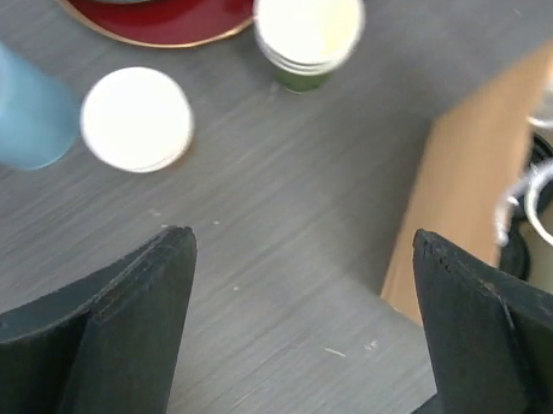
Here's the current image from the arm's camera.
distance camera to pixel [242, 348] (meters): 0.512
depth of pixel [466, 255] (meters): 0.112
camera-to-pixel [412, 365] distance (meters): 0.510
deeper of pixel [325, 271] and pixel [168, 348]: pixel [325, 271]
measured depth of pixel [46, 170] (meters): 0.524
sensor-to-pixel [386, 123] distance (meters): 0.525
